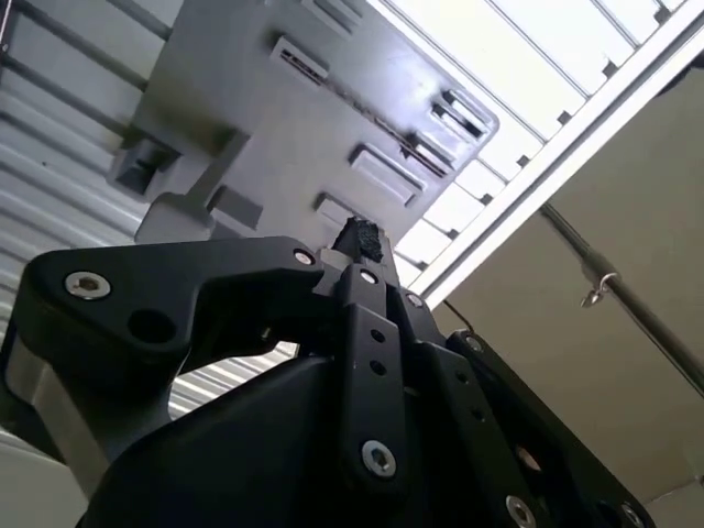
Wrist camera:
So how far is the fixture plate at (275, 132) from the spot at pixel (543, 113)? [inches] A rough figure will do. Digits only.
8
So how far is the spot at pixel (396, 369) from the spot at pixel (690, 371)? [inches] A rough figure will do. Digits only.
16
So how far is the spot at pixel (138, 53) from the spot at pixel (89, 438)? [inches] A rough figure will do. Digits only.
12
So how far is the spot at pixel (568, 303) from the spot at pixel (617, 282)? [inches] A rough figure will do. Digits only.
42
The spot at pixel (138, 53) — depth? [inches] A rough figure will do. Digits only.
11
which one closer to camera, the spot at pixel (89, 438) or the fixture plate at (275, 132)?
spot at pixel (89, 438)
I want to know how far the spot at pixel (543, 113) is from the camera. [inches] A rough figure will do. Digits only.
12
